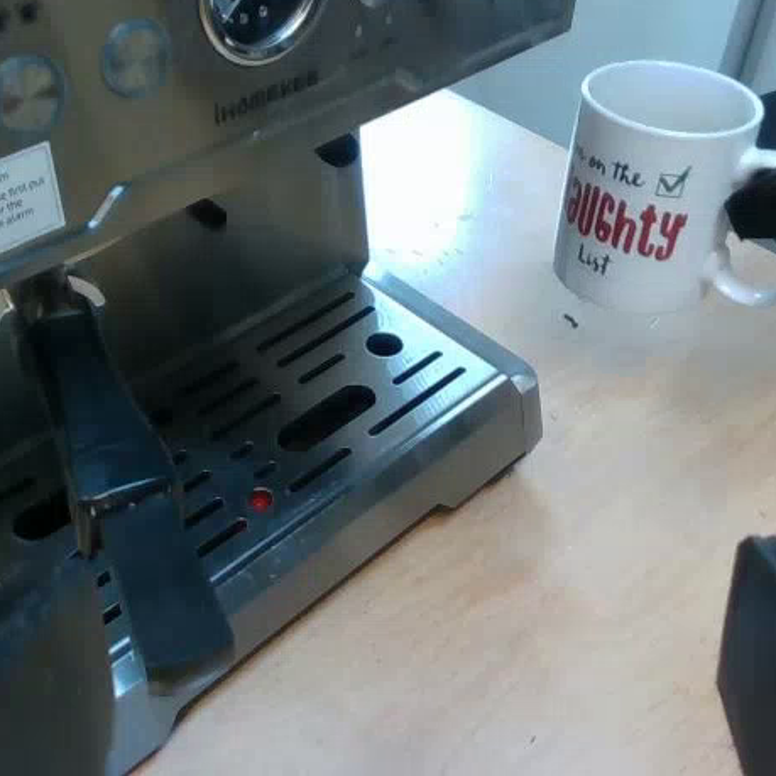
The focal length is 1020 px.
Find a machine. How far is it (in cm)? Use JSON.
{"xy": [257, 83], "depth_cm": 28.8}
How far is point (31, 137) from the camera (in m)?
0.242
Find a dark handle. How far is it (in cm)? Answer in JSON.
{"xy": [114, 472], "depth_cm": 25.4}
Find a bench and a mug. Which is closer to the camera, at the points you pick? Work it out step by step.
Bench: at (646, 523), depth ≈ 51.3 cm
Mug: at (646, 185), depth ≈ 45.3 cm
Comparison: 45.3 < 51.3
Closer: mug
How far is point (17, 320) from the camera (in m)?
0.300
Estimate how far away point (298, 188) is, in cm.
49.5
